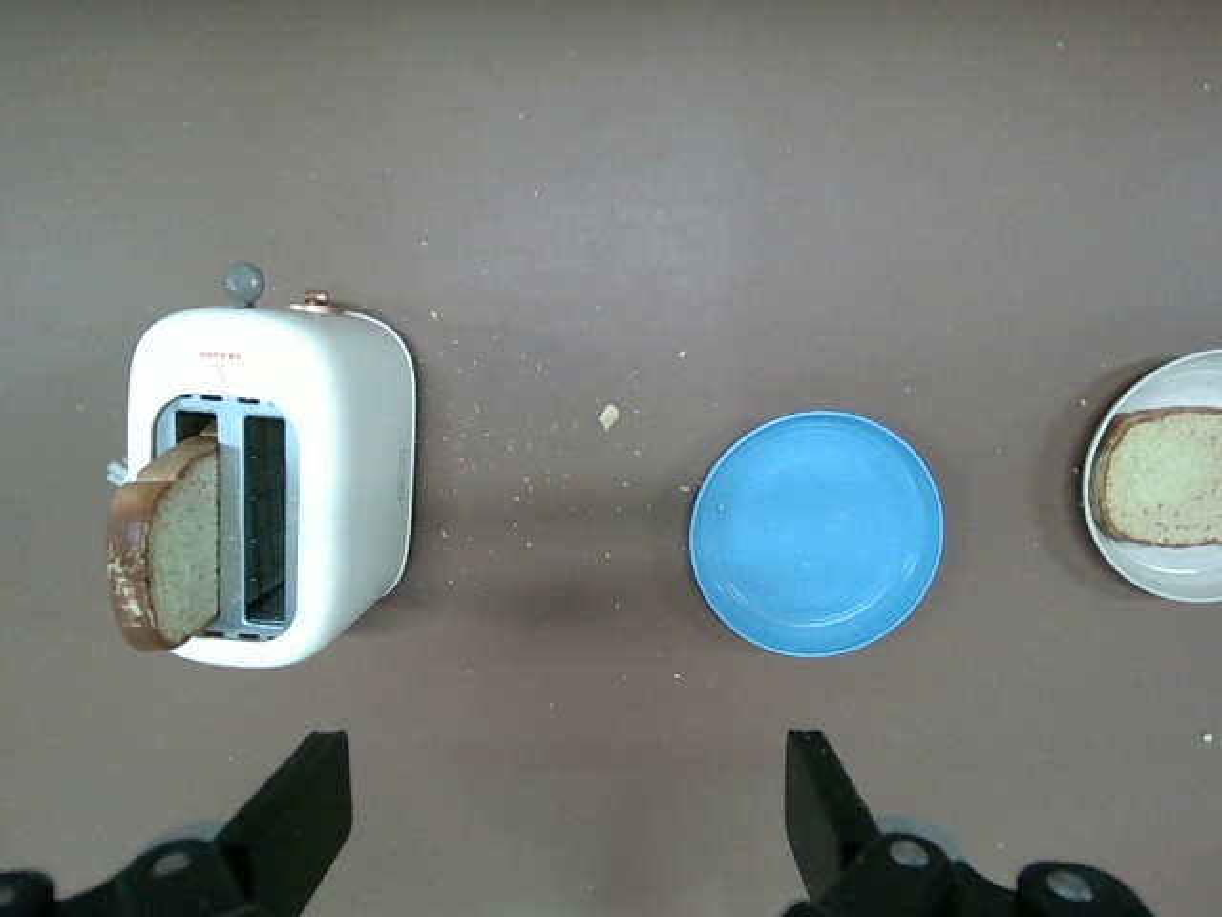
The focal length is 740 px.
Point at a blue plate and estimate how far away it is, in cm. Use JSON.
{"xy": [816, 516], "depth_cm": 59.3}
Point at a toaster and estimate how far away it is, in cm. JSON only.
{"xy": [302, 386], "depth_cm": 42.9}
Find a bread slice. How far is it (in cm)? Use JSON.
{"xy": [163, 526], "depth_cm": 38.6}
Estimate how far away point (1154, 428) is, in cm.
55.5
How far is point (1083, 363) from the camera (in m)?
0.57
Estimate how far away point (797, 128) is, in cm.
54.9
